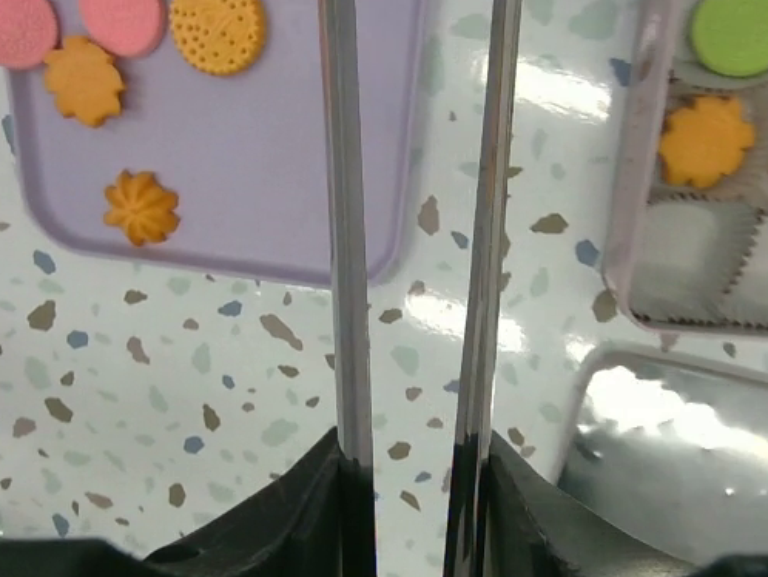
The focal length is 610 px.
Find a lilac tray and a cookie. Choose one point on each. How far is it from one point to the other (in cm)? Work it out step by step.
Lilac tray: at (235, 142), depth: about 33.1 cm
Cookie: at (218, 26), depth: about 30.0 cm
Difference across the image: about 4.7 cm
Depth difference = 33.1 - 30.0 = 3.1 cm
Straight-line distance = sqrt(difference across the image^2 + depth difference^2) = sqrt(4.7^2 + 3.1^2) = 5.6 cm
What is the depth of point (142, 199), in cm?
33.8
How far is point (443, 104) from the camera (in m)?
0.314
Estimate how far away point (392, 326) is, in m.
0.363
